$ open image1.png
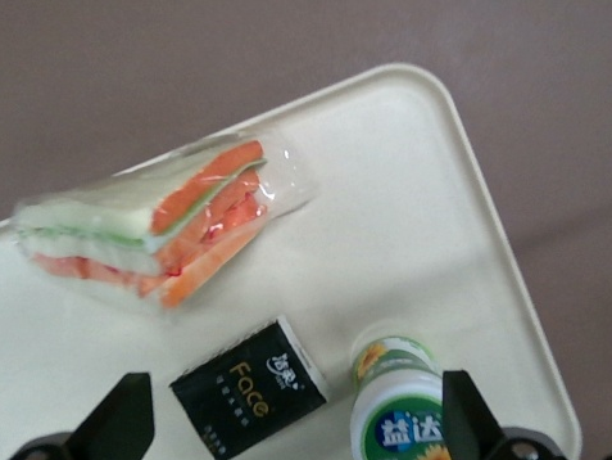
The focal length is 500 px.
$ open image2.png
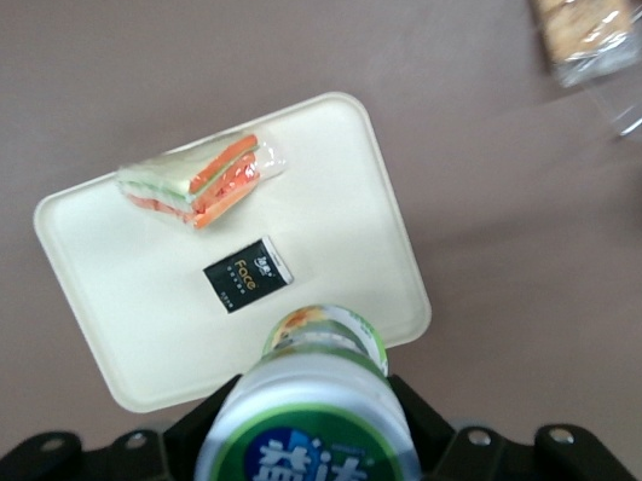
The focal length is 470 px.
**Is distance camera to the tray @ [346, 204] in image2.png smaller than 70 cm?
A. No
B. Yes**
B

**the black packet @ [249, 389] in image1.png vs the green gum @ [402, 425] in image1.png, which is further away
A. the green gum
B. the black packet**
B

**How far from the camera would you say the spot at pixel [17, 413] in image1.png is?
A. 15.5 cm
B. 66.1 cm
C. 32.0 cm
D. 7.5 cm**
C

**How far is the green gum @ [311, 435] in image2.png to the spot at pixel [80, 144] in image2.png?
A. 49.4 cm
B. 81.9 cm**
A

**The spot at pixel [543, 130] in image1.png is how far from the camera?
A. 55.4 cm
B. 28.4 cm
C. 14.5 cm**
B

